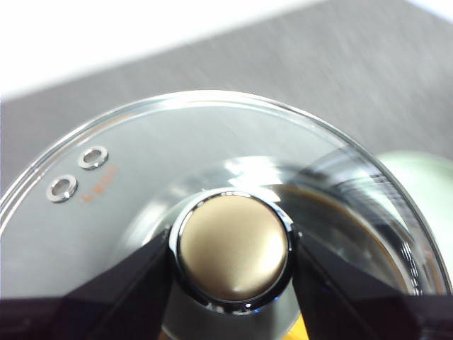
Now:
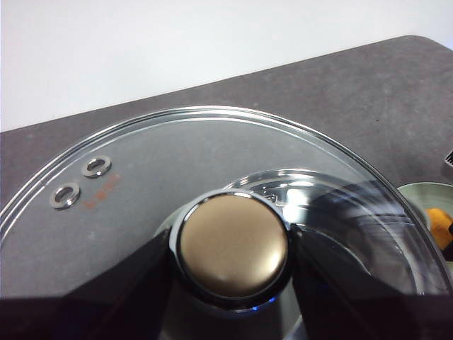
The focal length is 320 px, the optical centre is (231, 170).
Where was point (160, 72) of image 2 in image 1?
[82, 42]
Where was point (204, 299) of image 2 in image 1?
moved
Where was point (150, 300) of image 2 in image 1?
on the gripper
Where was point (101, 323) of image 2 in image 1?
on the gripper
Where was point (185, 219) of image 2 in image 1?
moved
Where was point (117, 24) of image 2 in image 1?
out of view
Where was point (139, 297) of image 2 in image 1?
on the gripper
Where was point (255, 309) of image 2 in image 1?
moved
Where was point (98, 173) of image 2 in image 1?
moved
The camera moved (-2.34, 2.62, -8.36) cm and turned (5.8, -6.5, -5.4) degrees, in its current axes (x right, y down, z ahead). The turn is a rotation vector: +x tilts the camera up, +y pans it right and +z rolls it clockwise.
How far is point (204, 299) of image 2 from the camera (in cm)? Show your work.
In image 1: it moved, so can't triangulate
Depth by eye ≈ 9.8 cm
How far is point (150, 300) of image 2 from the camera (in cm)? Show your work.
In image 1: it moves with the camera, so can't triangulate
Depth by eye ≈ 9.6 cm
